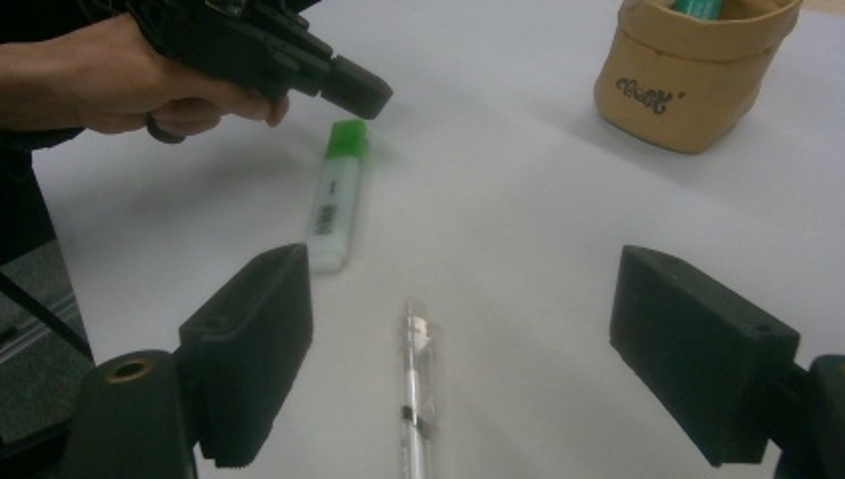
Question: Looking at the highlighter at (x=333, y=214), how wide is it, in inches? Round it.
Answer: 1 in wide.

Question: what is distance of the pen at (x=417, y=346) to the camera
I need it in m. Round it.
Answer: About 0.20 m from the camera.

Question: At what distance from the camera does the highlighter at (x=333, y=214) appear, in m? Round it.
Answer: The highlighter at (x=333, y=214) sits about 0.25 m away.

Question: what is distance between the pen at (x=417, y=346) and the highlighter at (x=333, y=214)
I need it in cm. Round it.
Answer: Close to 9 cm.

